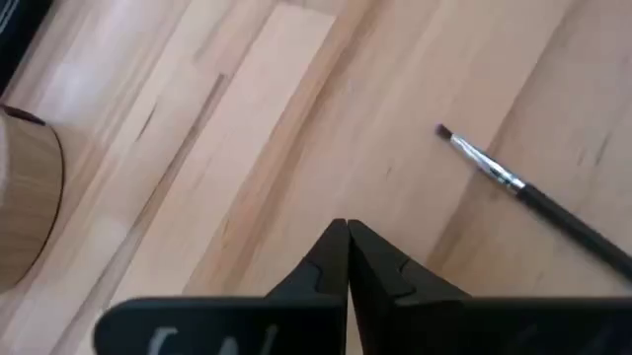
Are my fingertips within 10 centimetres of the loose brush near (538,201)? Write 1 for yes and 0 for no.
1
